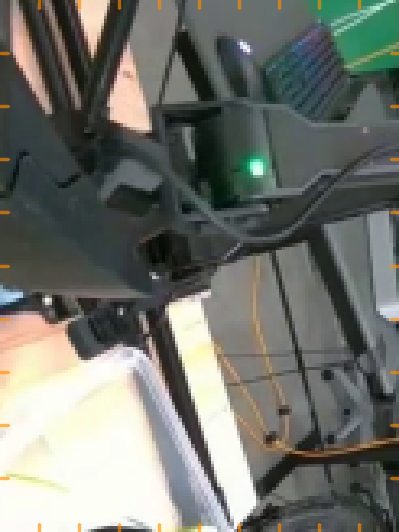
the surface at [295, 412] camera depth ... 2779 millimeters
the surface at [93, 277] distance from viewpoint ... 89 millimeters
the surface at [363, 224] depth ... 1084 millimeters
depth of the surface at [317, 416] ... 2981 millimeters
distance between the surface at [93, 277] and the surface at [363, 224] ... 1051 millimeters
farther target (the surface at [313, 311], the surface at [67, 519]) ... the surface at [313, 311]
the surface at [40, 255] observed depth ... 80 millimeters
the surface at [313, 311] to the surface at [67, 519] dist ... 2870 millimeters
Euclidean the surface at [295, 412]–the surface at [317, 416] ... 270 millimeters
